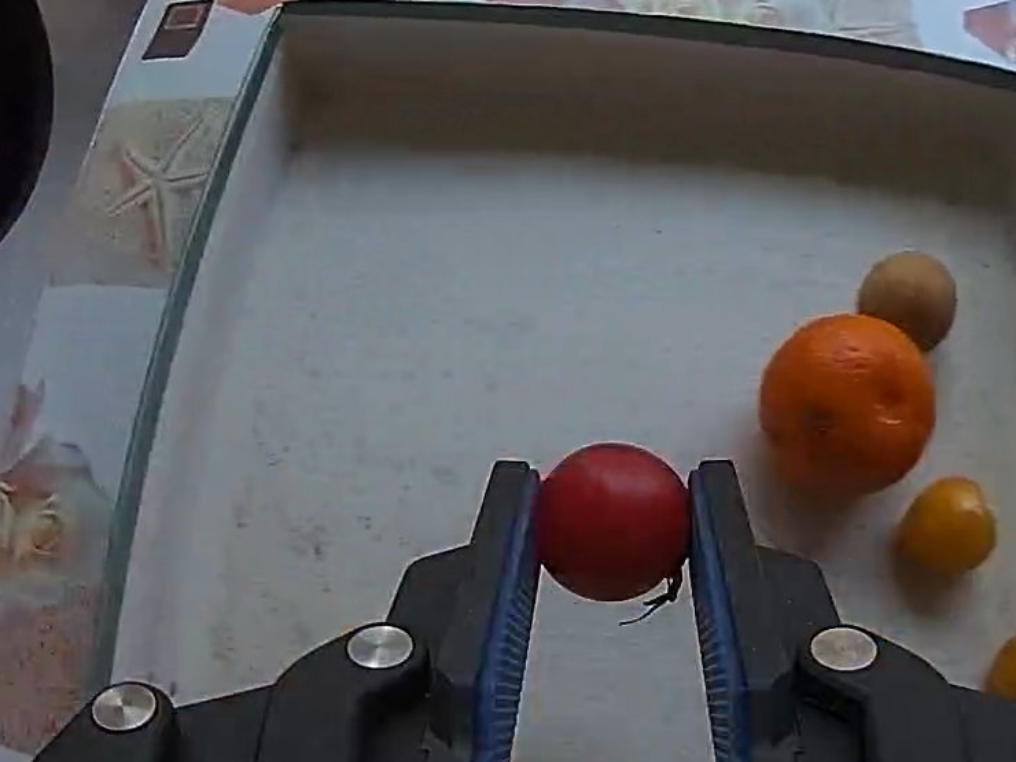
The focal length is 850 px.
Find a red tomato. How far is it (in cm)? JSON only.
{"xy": [614, 519], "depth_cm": 10.9}
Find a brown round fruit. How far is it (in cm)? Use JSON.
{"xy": [905, 299], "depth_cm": 18.8}
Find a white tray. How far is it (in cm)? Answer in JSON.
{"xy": [470, 291], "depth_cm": 20.4}
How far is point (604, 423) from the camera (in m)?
0.19
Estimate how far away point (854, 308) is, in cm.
20.8
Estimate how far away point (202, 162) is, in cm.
22.2
